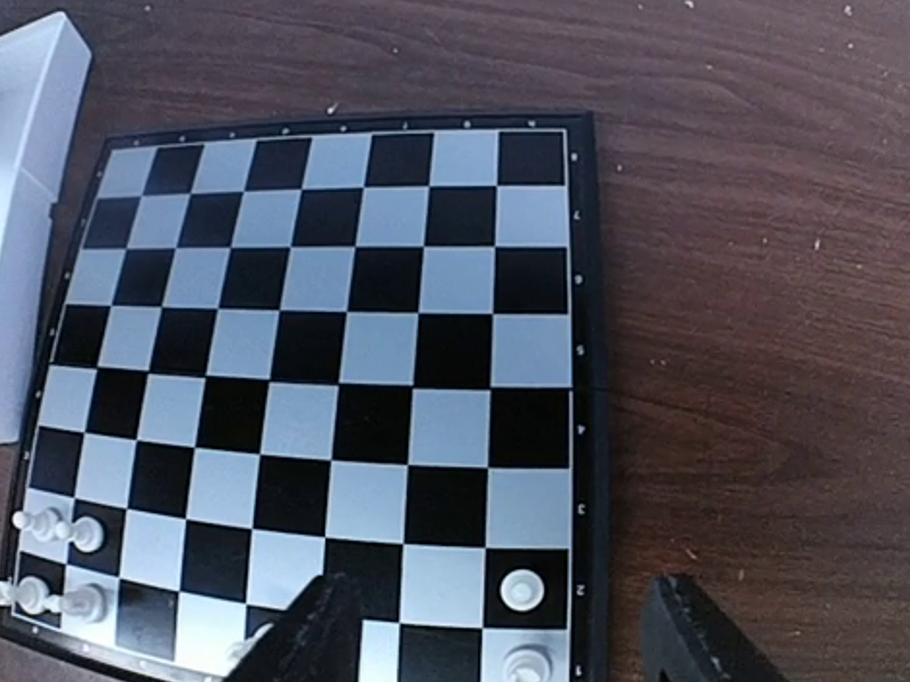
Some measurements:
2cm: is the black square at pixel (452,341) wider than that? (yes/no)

yes

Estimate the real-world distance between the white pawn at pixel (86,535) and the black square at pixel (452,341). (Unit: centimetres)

18.8cm

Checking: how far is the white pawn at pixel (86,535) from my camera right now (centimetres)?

23.5cm

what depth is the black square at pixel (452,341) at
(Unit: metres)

0.271m

